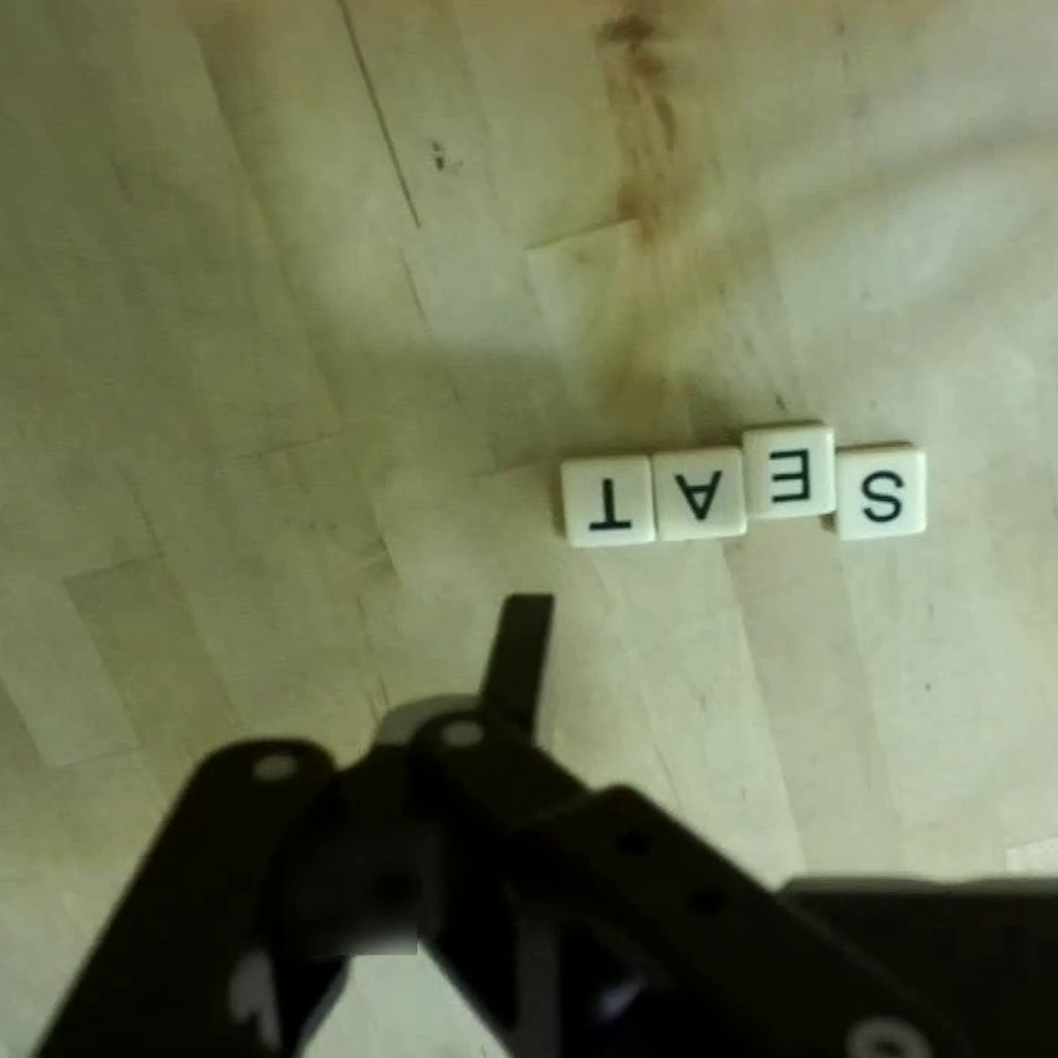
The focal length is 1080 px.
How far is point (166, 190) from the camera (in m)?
0.206
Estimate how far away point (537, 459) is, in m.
0.225
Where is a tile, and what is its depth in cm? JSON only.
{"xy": [698, 475], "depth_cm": 22.4}
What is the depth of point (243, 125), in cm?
20.2
